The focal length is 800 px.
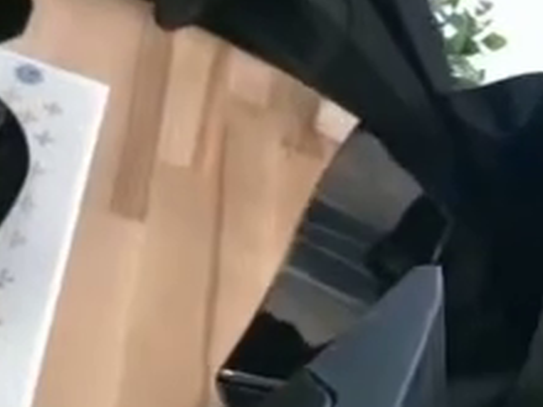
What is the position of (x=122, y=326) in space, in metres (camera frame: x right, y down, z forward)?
(-0.080, 0.069, 0.487)

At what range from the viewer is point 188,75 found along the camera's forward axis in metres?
0.624

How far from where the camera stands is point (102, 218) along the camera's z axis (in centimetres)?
52.2

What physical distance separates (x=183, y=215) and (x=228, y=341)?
91 millimetres

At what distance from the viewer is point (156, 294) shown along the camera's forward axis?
1.666 ft

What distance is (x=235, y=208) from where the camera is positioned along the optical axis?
0.570 m

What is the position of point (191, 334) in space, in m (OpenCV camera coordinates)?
(-0.044, 0.077, 0.501)

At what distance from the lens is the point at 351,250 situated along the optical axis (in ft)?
0.681

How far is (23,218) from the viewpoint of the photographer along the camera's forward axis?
1.043ft

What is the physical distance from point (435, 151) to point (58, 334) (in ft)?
1.063

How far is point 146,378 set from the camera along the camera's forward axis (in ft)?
1.555

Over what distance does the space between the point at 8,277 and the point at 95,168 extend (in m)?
0.244

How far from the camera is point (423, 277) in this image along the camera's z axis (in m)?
0.100

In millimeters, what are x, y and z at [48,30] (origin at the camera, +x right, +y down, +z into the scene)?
(-146, -118, 589)

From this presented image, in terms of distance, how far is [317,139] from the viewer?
0.643 meters

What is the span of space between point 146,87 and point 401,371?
542 mm

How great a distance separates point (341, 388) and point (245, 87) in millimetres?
581
